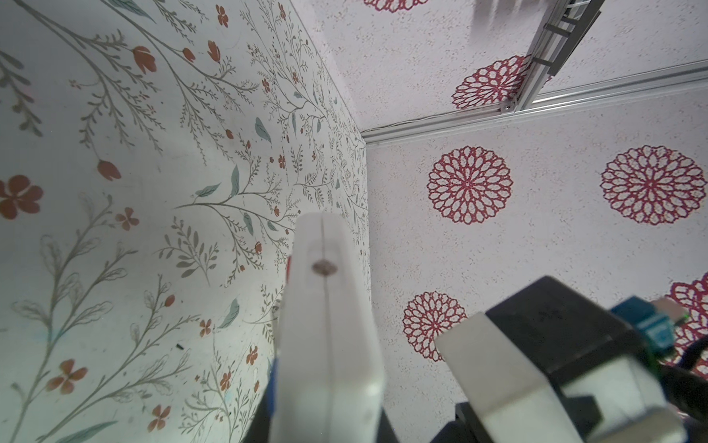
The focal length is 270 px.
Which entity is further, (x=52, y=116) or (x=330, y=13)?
(x=330, y=13)

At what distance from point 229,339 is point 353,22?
51.9 centimetres

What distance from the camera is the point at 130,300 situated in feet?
0.457

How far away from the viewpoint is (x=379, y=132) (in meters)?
0.847

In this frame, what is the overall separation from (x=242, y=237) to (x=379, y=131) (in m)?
0.693

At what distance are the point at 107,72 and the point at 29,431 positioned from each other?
167mm

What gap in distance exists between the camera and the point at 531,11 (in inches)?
19.97

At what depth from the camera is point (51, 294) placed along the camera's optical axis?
0.105m

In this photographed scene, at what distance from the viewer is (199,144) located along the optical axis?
0.194 meters

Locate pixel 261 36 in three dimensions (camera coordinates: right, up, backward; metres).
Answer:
(-0.107, 0.198, -0.292)

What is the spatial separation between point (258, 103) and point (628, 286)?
85.3 centimetres

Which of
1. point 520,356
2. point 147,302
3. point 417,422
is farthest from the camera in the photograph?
point 417,422

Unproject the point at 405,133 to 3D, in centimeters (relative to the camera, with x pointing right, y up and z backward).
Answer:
(14.9, 25.0, -83.4)

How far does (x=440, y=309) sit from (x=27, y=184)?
31.67 inches

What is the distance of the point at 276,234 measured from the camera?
29.6cm

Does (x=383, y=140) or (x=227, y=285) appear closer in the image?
(x=227, y=285)

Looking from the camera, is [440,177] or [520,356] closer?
[520,356]

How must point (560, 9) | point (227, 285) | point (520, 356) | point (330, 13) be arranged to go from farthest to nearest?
point (330, 13)
point (560, 9)
point (227, 285)
point (520, 356)

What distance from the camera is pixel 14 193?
0.095 metres

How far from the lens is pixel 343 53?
1.808ft

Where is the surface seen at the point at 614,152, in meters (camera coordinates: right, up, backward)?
(0.612, 0.153, -0.718)

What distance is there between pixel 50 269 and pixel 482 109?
0.887 meters

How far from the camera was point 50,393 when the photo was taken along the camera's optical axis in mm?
103
